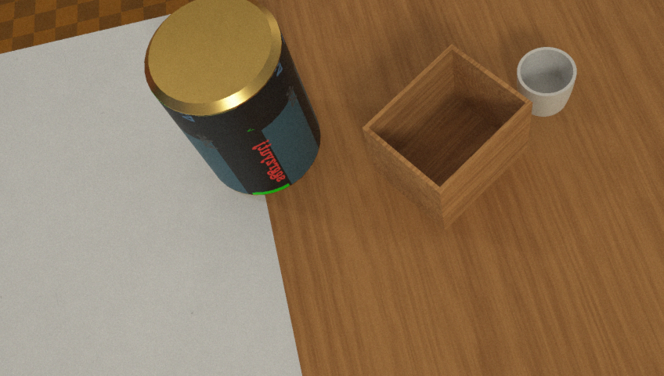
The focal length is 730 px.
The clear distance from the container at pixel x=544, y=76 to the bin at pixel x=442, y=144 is 1.7 centimeters.
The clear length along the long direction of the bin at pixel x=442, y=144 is 6.6 centimeters.
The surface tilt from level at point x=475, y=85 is 90°.
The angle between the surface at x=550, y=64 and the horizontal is 86°.
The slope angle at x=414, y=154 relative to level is 0°.
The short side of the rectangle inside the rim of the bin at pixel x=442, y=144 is 5.3 centimeters.
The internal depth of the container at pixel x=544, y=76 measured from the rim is 2.3 centimeters.
